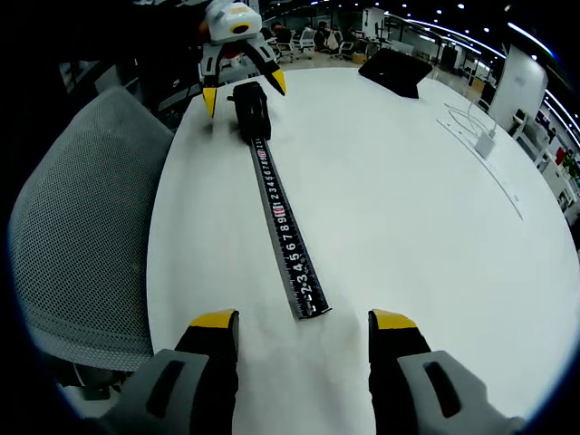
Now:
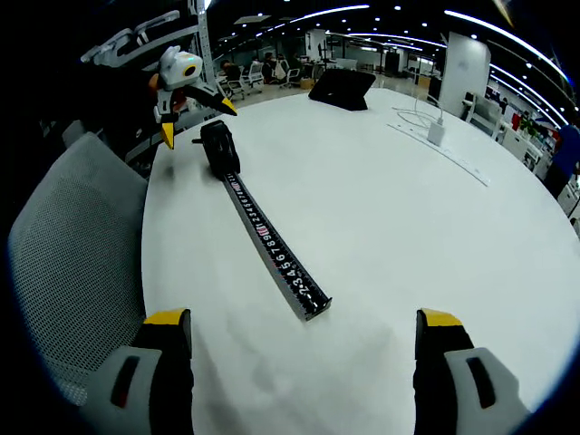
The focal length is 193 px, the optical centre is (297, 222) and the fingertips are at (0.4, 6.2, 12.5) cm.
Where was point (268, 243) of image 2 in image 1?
[282, 227]
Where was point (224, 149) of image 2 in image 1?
[255, 112]
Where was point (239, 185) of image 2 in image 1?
[266, 153]
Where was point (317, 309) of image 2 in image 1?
[314, 313]
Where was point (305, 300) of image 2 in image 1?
[304, 302]
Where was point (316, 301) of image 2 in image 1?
[316, 305]
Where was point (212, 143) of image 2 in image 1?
[243, 105]
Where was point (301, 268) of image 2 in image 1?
[309, 264]
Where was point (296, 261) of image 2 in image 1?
[306, 255]
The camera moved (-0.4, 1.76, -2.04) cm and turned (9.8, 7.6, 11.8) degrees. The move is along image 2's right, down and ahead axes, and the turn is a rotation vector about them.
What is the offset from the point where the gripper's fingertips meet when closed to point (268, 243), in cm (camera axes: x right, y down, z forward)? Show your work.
Match in image 1: (282, 227)
Lens distortion: small
With the camera's turn undone = (282, 227) rotated by (-9.8, -7.6, -11.8) degrees = (260, 267)
Disparity in y = 267 - 243 = 24 px
Pixels from centre = 267 - 222 = 45 px
Depth = (focal length * move down - pixels from centre * move ahead) / disparity = (193 * 1.76 - 45 * (-2.04)) / 24 = (339.68 - (-91.8)) / 24 = 431.48 / 24 = 18.0 cm
Right of the camera = (x - centre x) * depth / focal length = (268 - 297) * 18.0 / 193 = -2.7 cm
Down from the camera = (y - centre y) * depth / focal length = (243 - 222) * 18.0 / 193 = 2.0 cm
Offset = (right, down, depth) - fingertips = (-2.7, 2.0, 18.0) - (0.4, 6.2, 12.5) = (-3.1, -4.2, 5.5) cm
Between the fingers? no
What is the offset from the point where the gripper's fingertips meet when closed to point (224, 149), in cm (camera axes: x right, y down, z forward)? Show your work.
Match in image 1: (255, 112)
Lens distortion: too large to triangulate
Estimated depth ≈ 26.0 cm
Right of the camera ≈ -11.0 cm
Down from the camera ≈ -11.0 cm
Offset = (right, down, depth) - fingertips = (-11.0, -11.0, 26.0) - (0.4, 6.2, 12.5) = (-11.4, -17.2, 13.5) cm
Between the fingers? no
